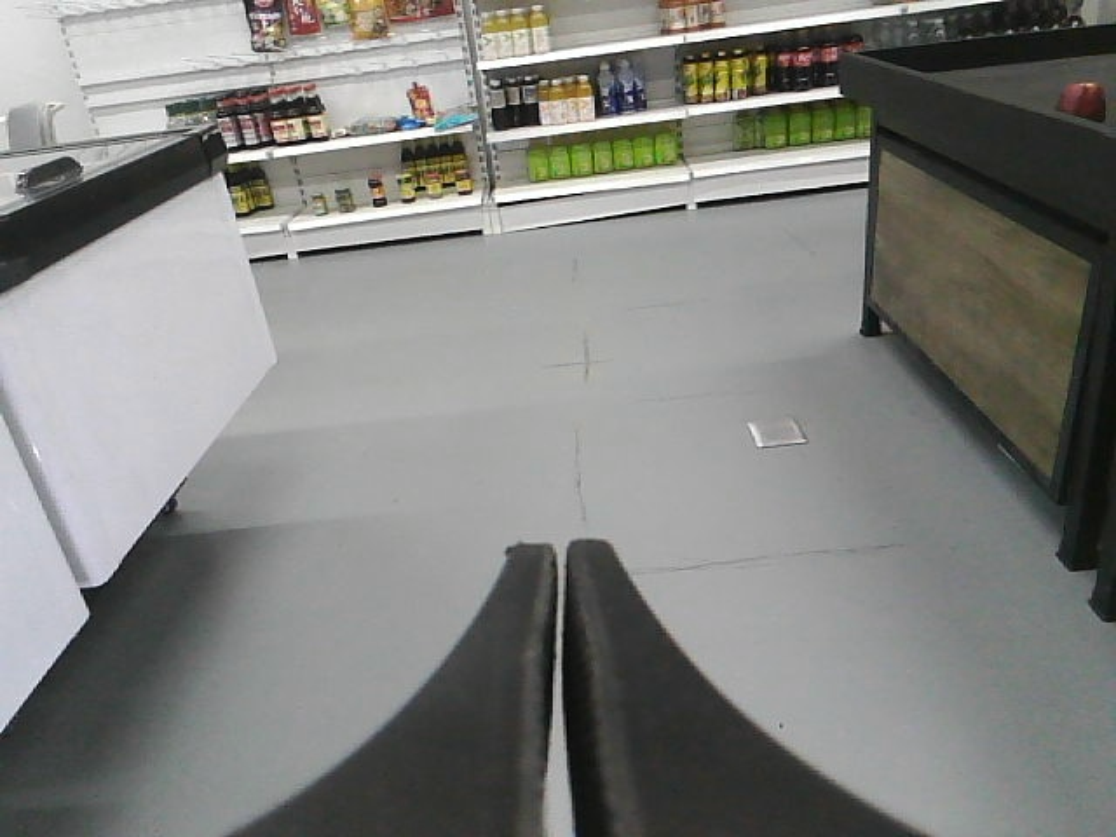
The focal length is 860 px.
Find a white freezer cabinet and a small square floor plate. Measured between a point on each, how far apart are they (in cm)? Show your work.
White freezer cabinet: at (124, 349), depth ~ 134.3 cm
Small square floor plate: at (776, 431), depth ~ 202.8 cm
Gap across the image ~ 119.6 cm
Depth gap = 202.8 - 134.3 = 68.5 cm
Distance = sqrt(gap across the image**2 + depth gap**2) = sqrt(119.6**2 + 68.5**2) = 137.8 cm
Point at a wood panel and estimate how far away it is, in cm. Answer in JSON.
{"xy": [977, 286], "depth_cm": 170.8}
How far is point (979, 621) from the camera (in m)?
1.40
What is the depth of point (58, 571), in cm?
112.8
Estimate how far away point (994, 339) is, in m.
1.66
